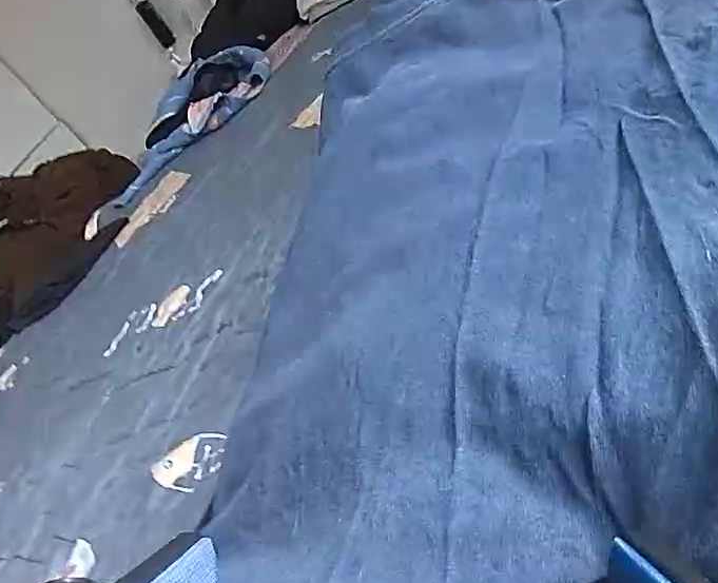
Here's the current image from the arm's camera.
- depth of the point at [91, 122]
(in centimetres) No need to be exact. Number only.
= 300
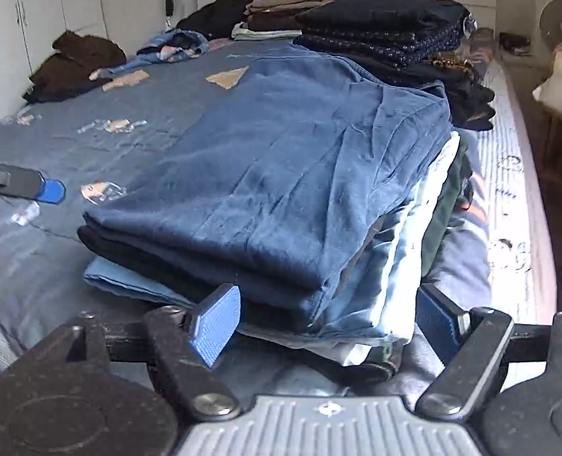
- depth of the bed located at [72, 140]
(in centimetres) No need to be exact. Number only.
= 77
